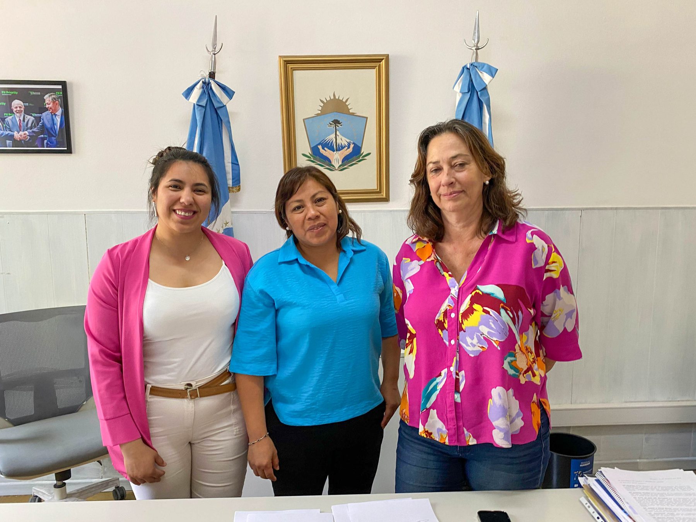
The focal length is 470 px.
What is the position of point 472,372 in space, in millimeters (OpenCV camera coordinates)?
(305, 273, 1157)

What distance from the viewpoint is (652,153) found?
2555 mm

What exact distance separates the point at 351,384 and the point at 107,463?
1969 mm

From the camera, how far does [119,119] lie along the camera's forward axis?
2.46 meters

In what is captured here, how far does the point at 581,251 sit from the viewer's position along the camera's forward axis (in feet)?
8.48

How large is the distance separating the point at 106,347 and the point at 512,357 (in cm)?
109

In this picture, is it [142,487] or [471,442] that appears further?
[142,487]

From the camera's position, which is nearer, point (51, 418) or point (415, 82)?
point (51, 418)

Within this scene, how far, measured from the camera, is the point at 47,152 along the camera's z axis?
8.06 feet

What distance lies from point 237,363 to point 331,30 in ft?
6.06

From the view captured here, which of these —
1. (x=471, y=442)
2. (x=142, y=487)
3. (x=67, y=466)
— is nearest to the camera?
(x=471, y=442)

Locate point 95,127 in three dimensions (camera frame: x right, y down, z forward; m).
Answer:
(-1.32, -0.70, 2.46)

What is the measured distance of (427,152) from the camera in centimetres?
131

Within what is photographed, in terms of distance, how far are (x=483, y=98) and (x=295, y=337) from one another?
5.39 ft

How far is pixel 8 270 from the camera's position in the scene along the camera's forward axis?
2500mm

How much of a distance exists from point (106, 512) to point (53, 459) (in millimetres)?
911

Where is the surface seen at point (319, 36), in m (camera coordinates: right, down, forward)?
(-0.15, -1.16, 2.44)

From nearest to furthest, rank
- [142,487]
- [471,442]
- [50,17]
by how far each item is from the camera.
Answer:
[471,442]
[142,487]
[50,17]

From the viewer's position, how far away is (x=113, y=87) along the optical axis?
2439mm

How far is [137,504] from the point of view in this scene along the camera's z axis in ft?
3.65

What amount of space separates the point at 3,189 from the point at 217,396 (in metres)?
1.94

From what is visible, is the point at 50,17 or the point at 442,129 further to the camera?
the point at 50,17

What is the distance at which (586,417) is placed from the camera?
8.73 ft
